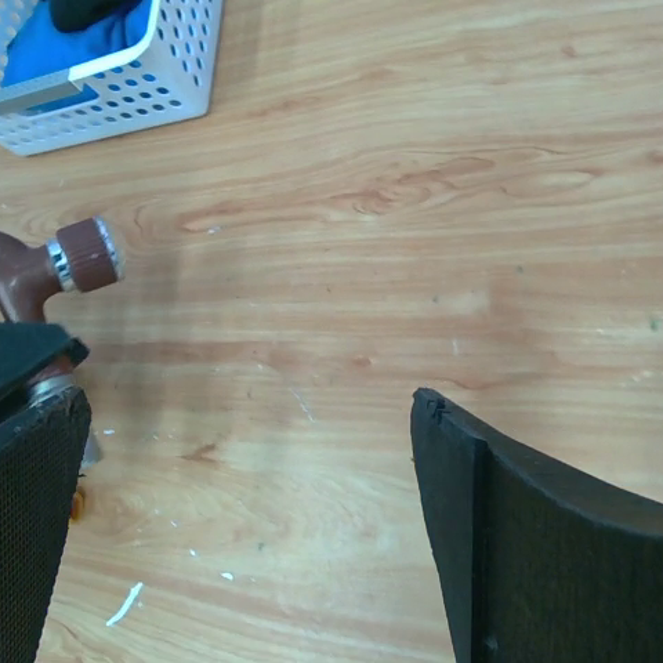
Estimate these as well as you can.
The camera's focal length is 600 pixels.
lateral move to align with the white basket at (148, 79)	Left 8.0 centimetres.
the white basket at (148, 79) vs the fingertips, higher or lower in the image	Higher.
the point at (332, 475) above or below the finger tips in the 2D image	Below.
